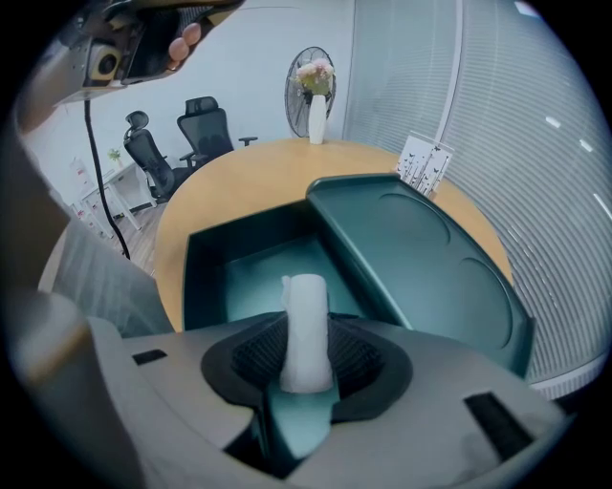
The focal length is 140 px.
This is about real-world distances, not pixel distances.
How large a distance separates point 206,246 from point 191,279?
0.042 metres

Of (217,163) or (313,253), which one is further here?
(217,163)

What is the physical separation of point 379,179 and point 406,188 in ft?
0.144

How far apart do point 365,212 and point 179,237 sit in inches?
10.37

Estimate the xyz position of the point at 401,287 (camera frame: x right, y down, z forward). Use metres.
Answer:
(0.059, 0.028, 0.079)

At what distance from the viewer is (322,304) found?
0.115 m

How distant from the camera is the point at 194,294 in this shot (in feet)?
0.306

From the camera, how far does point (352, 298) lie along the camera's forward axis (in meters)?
0.141

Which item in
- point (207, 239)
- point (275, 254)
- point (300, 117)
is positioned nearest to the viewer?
point (207, 239)

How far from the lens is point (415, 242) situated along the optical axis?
103mm

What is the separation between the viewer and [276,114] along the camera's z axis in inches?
50.23

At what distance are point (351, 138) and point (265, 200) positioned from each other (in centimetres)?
147.2

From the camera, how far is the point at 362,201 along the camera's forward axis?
5.30 inches

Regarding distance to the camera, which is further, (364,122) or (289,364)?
(364,122)

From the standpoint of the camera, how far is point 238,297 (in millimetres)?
135

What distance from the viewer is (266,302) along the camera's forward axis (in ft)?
0.442

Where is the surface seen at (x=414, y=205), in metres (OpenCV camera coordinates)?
(0.123, -0.042, 0.139)

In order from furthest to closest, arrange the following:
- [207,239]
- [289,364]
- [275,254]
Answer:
[275,254]
[207,239]
[289,364]

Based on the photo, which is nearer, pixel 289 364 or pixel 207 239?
pixel 289 364

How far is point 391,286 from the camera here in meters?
0.079

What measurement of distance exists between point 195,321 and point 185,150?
2.257 m

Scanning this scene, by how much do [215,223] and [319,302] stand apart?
0.202 meters

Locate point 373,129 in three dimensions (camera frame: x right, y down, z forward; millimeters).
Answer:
(520, -881, 894)
